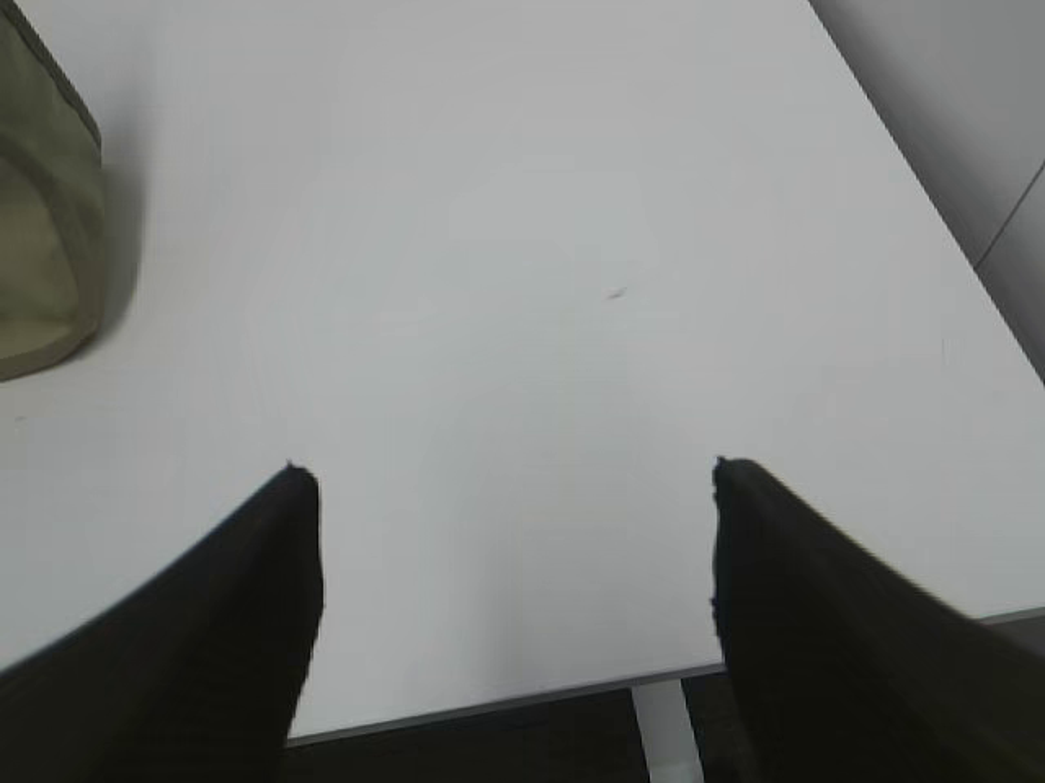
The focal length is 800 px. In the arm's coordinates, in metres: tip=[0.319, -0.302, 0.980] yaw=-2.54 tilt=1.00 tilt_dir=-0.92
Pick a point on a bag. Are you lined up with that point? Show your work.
Bag: at (53, 196)
Going straight down, the gripper lands at: (551, 737)
Offset right in the picture ~ -0.216 m
Offset up in the picture ~ 0.221 m
Picture right, in the arm's axes = (cos(yaw), sin(yaw)) = (cos(-2.54), sin(-2.54)) = (-0.824, -0.566)
Picture up, in the arm's axes = (-sin(yaw), cos(yaw)) = (0.566, -0.824)
Move = offset right * picture right + offset up * picture up = -0.216 * (-0.824, -0.566) + 0.221 * (0.566, -0.824) = (0.303, -0.060) m
Goal = tip + move = (0.319, -0.302) + (0.303, -0.060) = (0.622, -0.362) m
Distance to move = sqrt(0.303**2 + (-0.060)**2) = 0.309 m
Lined up (within 0.02 m)? 0.309 >= 0.02, so no
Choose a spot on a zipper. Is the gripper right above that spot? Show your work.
Zipper: at (71, 97)
Going straight down, the gripper lands at: (551, 737)
Offset right in the picture ~ -0.234 m
Offset up in the picture ~ 0.300 m
Picture right, in the arm's axes = (cos(yaw), sin(yaw)) = (cos(-2.54), sin(-2.54)) = (-0.824, -0.566)
Picture up, in the arm's axes = (-sin(yaw), cos(yaw)) = (0.566, -0.824)
Move = offset right * picture right + offset up * picture up = -0.234 * (-0.824, -0.566) + 0.300 * (0.566, -0.824) = (0.363, -0.115) m
Goal = tip + move = (0.319, -0.302) + (0.363, -0.115) = (0.682, -0.417) m
Distance to move = sqrt(0.363**2 + (-0.115)**2) = 0.381 m
Lined up (within 0.02 m)? 0.381 >= 0.02, so no
